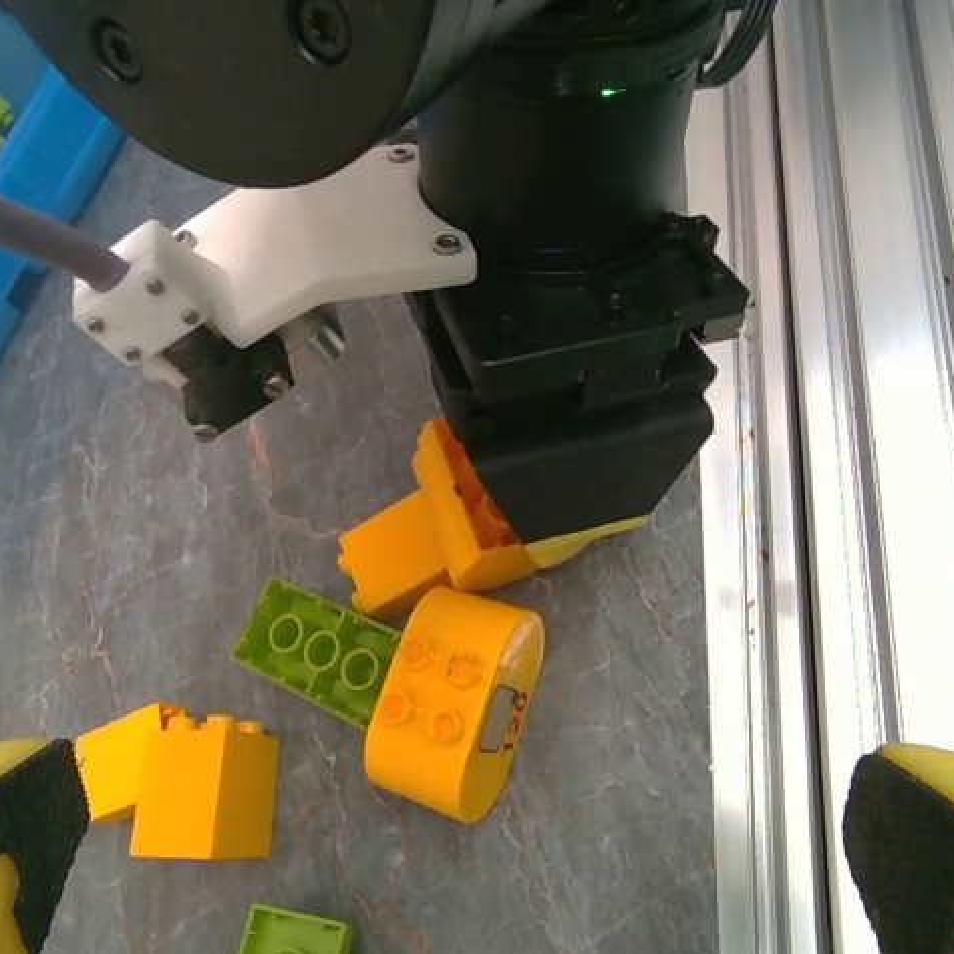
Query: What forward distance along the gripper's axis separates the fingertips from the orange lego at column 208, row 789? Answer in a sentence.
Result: Along the gripper's pointing direction, the orange lego at column 208, row 789 lies ahead of the fingertips by 0.109m.
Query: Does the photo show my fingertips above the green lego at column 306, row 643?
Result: No.
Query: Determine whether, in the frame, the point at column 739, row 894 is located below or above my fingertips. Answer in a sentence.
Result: The point at column 739, row 894 appears below the fingertips in the frame.
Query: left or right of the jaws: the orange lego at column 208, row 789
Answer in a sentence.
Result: The side of the gripper that the orange lego at column 208, row 789 is on is the left.
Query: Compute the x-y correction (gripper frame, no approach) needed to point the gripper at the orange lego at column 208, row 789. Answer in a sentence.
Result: The in-plane displacement from the gripper axis to the orange lego at column 208, row 789 amounts to 0.080m to the left and 0.121m down.
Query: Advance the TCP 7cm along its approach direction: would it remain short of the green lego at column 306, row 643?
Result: yes
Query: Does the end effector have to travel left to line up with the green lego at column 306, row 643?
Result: yes
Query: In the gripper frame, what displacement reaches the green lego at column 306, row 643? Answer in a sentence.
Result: The hand-frame displacement from the fingertips to the green lego at column 306, row 643 is 0.052m to the left, 0.088m down and 0.142m forward.
